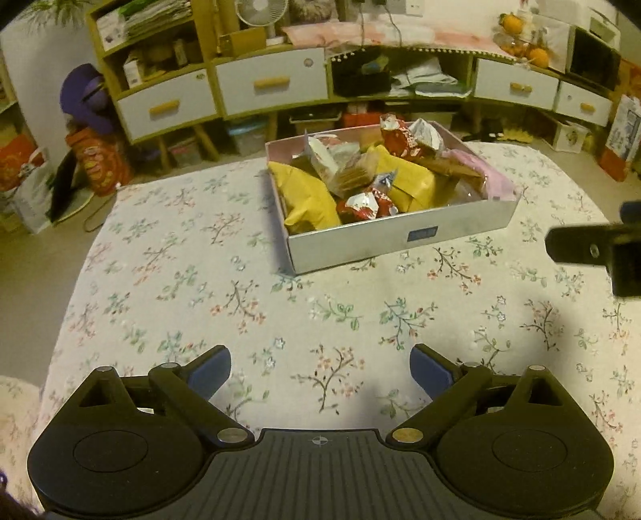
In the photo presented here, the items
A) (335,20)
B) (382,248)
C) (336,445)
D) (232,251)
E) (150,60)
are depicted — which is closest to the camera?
(336,445)

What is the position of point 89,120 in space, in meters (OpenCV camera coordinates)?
(-0.916, -0.620, 0.790)

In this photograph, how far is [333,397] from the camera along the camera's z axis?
8.15 inches

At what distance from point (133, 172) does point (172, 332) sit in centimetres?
122.0

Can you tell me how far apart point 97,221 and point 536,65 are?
1990mm

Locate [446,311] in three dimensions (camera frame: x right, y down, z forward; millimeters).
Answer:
(106, 29, 239)

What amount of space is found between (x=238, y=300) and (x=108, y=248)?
0.791 feet

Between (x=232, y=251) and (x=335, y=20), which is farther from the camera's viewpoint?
(x=335, y=20)

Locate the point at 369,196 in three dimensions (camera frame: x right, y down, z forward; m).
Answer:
(0.045, -0.074, 0.268)

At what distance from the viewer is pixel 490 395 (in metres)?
0.081

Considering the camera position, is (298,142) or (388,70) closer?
(298,142)

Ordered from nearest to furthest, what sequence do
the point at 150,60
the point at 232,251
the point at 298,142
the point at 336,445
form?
the point at 336,445 < the point at 232,251 < the point at 298,142 < the point at 150,60

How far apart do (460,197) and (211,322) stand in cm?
27.8

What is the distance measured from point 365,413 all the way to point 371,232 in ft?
0.490

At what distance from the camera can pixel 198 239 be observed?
329 mm

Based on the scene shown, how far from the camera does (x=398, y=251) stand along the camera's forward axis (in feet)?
0.935

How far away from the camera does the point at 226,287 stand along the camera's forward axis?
281mm

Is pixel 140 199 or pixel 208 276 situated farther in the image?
pixel 140 199

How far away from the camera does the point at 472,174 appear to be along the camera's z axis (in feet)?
0.842

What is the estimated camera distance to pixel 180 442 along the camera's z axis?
0.054 m

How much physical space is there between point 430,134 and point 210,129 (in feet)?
3.088

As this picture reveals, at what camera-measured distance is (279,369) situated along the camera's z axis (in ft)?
0.739

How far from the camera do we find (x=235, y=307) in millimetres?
266
